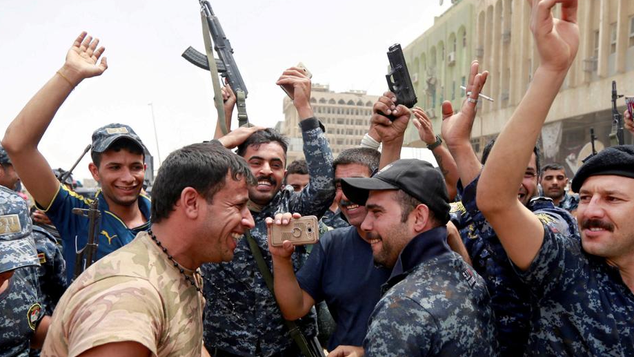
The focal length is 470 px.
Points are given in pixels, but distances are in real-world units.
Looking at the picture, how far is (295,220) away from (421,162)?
0.70 m

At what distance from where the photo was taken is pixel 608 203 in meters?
1.99

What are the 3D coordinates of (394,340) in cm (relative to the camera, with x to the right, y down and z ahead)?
(28, 58, 169)

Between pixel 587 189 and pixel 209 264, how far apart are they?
215 centimetres

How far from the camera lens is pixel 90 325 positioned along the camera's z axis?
1.26 metres

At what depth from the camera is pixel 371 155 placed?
3.82m

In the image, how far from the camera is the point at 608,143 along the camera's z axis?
688 inches

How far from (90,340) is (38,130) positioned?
5.92ft

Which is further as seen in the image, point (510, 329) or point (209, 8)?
point (209, 8)

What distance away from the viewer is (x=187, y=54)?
487 centimetres

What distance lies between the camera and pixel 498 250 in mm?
2300

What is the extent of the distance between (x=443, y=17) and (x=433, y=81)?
406 centimetres

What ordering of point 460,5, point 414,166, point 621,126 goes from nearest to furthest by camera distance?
point 414,166
point 621,126
point 460,5

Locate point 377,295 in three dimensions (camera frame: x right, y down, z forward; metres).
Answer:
(0.32, 0.63, 2.54)

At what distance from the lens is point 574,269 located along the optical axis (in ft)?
6.45

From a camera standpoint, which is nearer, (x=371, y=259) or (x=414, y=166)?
(x=414, y=166)

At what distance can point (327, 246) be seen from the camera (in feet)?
9.32

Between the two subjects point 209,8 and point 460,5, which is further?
point 460,5

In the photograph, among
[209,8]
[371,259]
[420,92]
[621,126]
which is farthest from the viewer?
[420,92]

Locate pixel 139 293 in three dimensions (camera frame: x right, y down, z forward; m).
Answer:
(-0.53, 0.34, 1.39)

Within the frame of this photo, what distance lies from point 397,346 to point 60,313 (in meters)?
1.12

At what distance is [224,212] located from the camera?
172 centimetres

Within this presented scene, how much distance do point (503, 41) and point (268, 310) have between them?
24369mm
